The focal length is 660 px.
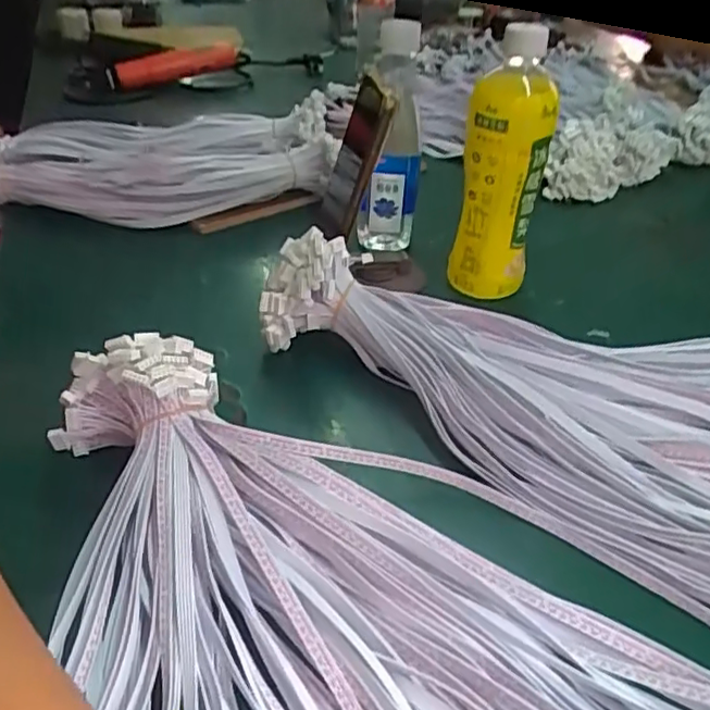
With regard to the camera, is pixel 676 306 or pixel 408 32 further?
pixel 676 306

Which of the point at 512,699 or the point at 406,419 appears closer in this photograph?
the point at 512,699

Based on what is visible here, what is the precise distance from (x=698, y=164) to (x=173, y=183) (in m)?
0.606

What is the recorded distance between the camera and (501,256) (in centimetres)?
52.7

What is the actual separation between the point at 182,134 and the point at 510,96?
0.468 m

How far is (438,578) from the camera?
302 mm

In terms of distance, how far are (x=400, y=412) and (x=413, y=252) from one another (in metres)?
0.211

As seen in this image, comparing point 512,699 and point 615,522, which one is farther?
point 615,522

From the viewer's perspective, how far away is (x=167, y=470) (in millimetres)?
338

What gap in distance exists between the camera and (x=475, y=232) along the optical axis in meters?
0.524

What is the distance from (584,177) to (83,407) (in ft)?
1.796

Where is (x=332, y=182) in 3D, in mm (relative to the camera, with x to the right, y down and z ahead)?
(-25, -189, 716)

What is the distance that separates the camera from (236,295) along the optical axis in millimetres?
673

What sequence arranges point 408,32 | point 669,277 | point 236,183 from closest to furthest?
point 408,32, point 236,183, point 669,277

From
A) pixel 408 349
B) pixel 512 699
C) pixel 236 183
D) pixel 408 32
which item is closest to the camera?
pixel 512 699

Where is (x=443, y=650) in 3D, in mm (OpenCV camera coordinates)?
(38, 127, 281)

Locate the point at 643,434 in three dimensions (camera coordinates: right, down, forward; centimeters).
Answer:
(17.4, 4.8, 39.6)

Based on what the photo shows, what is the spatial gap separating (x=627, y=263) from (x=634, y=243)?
0.024m

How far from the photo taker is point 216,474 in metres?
0.330

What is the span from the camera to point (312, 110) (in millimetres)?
758

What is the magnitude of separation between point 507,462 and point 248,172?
43.1cm

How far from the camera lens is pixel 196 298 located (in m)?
0.707

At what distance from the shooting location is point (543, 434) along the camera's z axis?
0.392 m
